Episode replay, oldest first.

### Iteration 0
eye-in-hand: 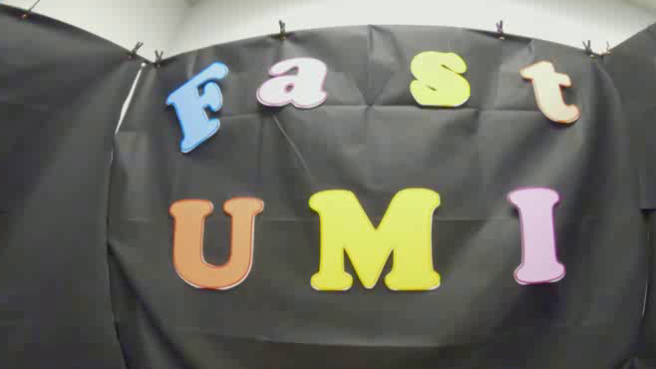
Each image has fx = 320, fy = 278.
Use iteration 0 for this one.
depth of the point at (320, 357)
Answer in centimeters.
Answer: Around 74.8 cm
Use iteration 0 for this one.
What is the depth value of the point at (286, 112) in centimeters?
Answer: Around 98.7 cm

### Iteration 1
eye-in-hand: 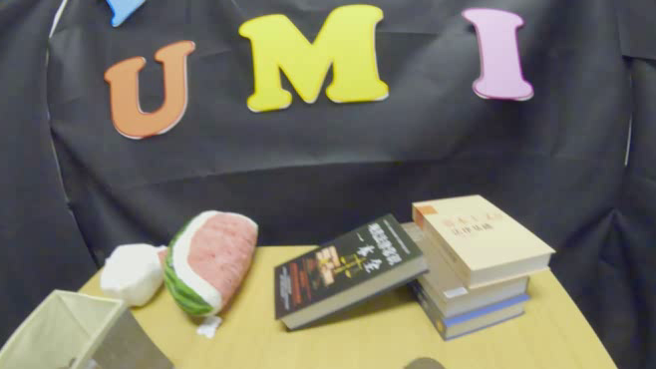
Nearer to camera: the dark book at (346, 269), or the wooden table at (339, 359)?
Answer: The wooden table
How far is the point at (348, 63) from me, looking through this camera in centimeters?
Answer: Around 74.2 cm
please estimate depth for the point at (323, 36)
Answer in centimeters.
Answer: Around 72.9 cm
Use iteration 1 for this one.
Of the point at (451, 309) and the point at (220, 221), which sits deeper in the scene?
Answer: The point at (220, 221)
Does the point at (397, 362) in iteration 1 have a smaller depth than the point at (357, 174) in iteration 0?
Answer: Yes
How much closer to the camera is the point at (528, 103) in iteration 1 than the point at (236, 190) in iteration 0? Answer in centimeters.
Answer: 25.7 cm
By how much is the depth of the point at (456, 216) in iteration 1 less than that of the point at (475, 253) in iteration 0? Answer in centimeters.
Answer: 20.3 cm
